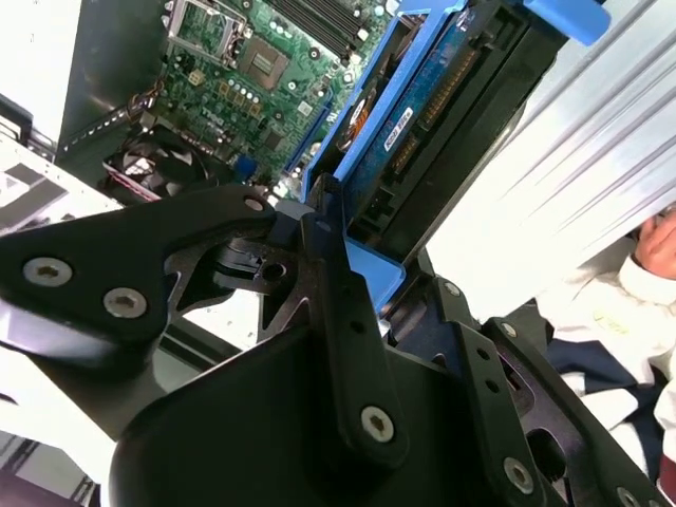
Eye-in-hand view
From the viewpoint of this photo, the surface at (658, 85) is 37 centimeters away.
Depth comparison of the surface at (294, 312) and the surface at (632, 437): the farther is the surface at (632, 437).
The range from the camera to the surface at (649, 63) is 36 centimeters.
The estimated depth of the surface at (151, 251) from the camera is 8 centimeters.
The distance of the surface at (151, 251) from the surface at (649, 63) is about 45 centimeters.
